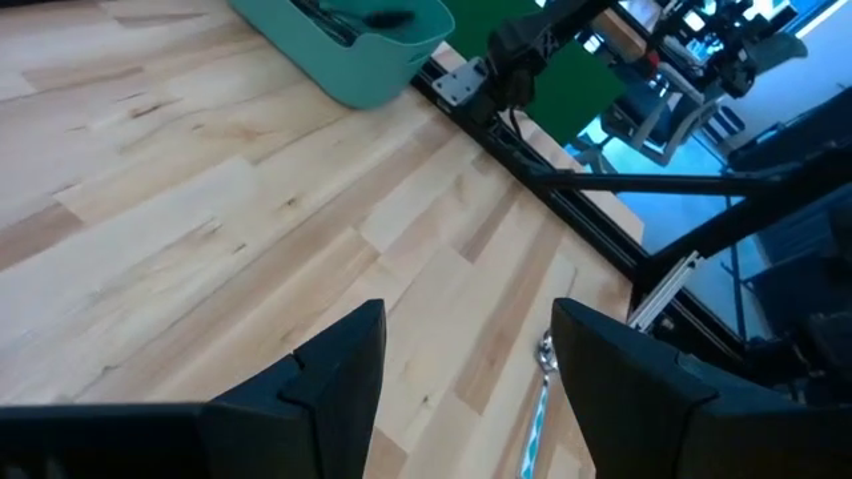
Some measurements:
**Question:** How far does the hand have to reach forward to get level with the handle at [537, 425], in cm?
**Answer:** 25.6 cm.

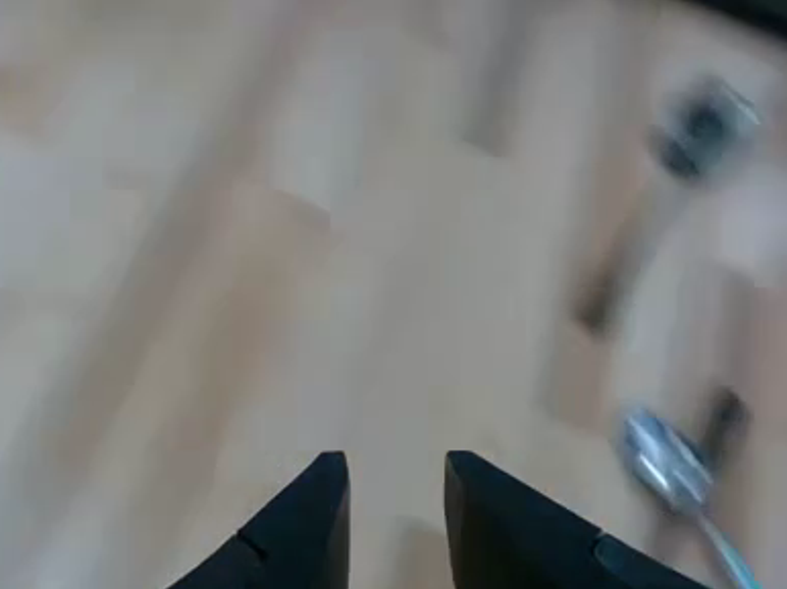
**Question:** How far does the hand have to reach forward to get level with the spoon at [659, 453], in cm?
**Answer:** 20.5 cm.

